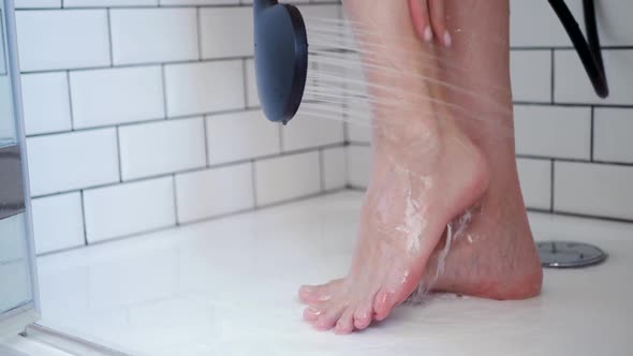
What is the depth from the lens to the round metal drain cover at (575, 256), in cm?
165.3
